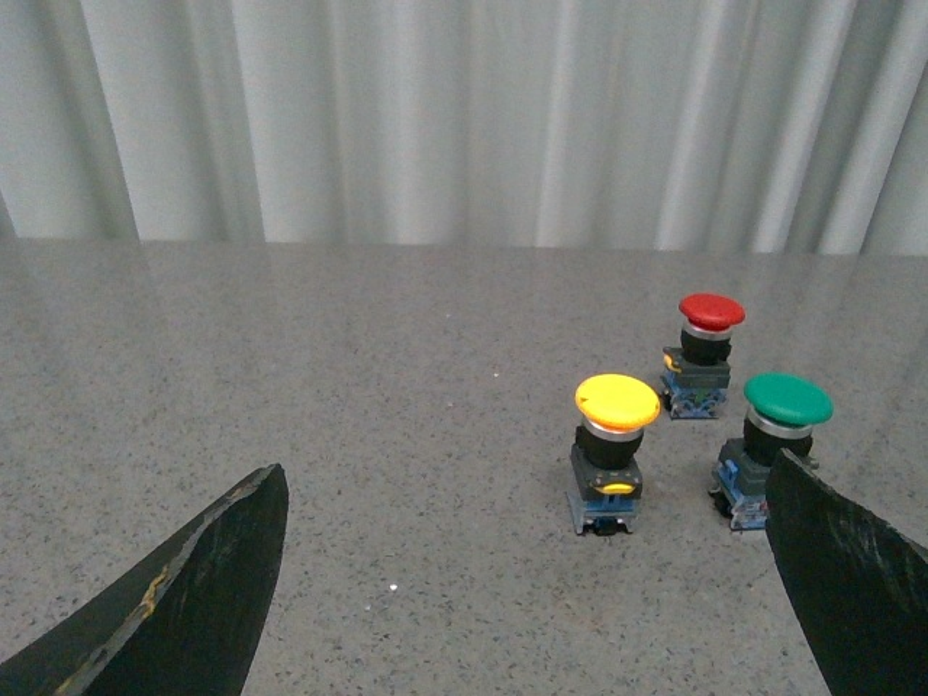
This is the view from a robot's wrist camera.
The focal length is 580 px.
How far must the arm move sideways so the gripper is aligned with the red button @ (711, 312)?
14.1cm right or so.
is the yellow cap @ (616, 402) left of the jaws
no
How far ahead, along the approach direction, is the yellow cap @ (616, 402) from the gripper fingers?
14.2cm ahead.
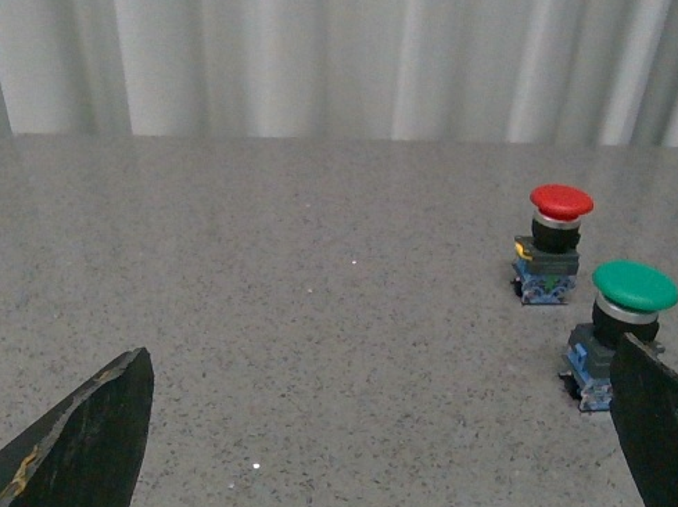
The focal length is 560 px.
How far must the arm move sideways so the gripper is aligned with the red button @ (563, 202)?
14.3cm right or so.
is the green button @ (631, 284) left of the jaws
no
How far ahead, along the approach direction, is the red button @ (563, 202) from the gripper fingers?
23.4cm ahead.
